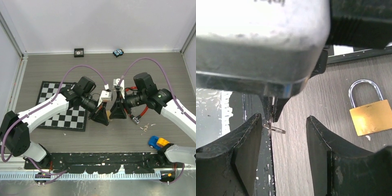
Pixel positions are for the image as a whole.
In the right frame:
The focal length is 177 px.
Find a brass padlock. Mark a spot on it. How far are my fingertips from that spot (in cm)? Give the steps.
Where the fingertips would meet: pixel (283, 118), depth ≈ 14.9 cm
Brass padlock: pixel (372, 112), depth ≈ 30.6 cm
Ahead = object depth − fingertip depth = 30.6 − 14.9 = 15.7 cm
Right of the fingertips ≈ 15.2 cm
Down from the fingertips ≈ 0.7 cm
Distance = √(ahead² + right² + down²) = √(15.7² + 15.2² + 0.7²) = 21.9 cm
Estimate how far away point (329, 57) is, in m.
0.352
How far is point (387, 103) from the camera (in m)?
0.303
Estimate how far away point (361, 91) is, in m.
0.335
